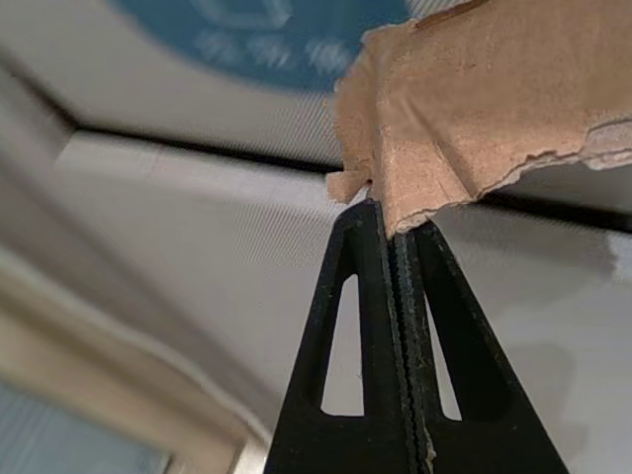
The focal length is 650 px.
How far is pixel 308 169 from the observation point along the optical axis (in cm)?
25.5

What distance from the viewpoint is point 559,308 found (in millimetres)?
236

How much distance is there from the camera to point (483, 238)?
0.212 meters

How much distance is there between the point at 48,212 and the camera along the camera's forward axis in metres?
0.368

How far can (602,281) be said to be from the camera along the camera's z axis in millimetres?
208

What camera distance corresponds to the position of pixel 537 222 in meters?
0.205

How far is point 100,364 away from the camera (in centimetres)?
52.4

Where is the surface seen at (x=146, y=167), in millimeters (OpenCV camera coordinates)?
(-74, -30, 286)

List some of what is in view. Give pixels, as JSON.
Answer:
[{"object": "torn tan scrap", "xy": [554, 74]}]

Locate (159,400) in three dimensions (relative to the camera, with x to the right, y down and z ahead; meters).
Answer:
(-0.145, 0.152, 0.599)

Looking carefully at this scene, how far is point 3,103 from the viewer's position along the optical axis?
0.278 m
